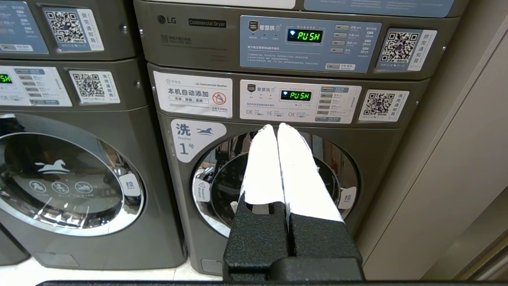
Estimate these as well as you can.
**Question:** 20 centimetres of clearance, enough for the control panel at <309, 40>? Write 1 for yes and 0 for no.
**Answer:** 1

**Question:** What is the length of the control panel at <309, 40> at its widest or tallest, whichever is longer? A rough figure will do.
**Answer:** It's 28 centimetres long.

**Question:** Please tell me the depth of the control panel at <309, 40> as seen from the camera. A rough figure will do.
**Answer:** That's 52 centimetres.

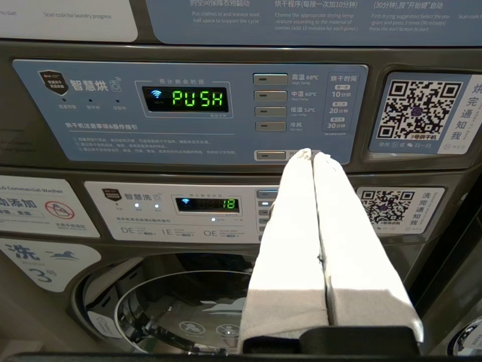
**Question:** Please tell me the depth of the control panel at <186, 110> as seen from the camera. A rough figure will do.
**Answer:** That's 28 centimetres.

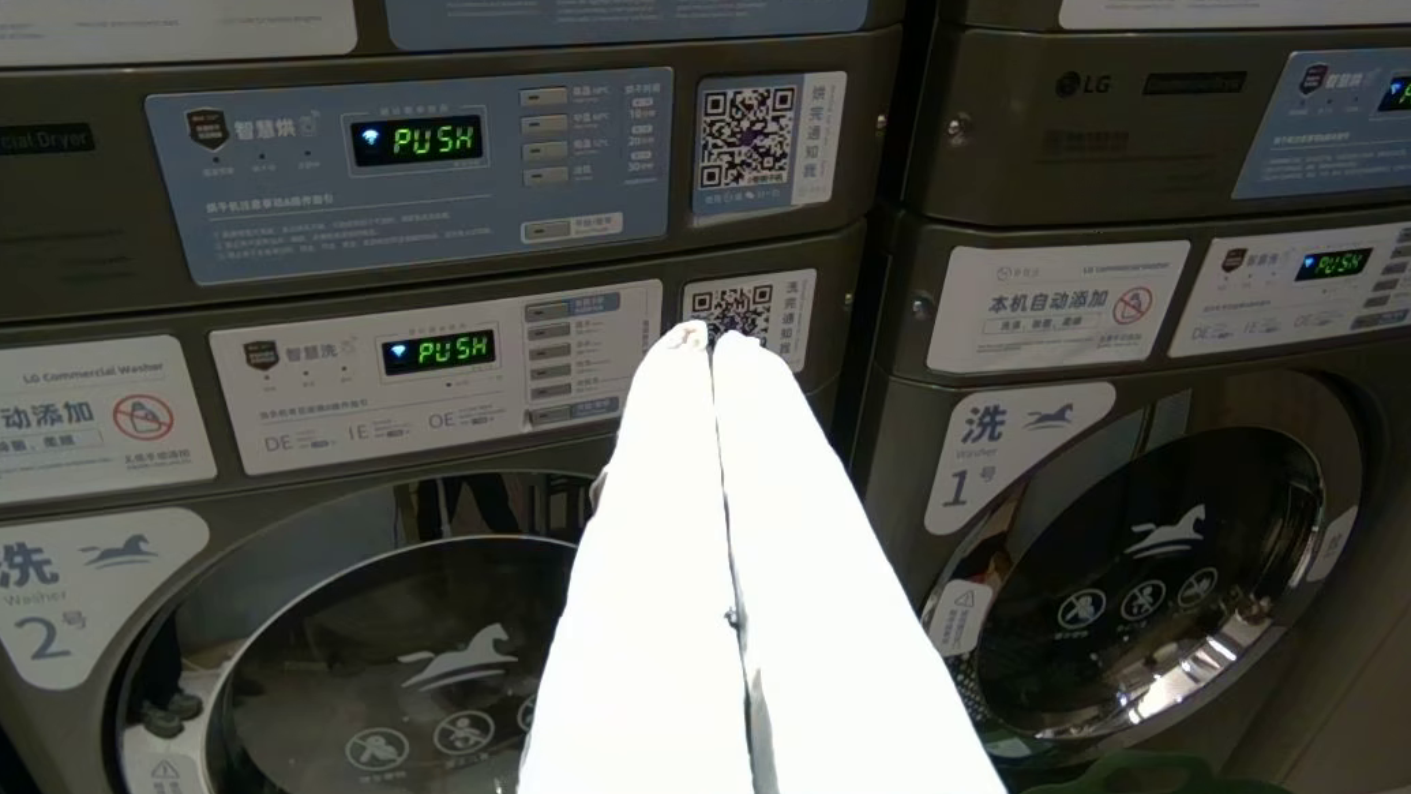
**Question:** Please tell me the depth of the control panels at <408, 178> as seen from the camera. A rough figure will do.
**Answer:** That's 50 centimetres.

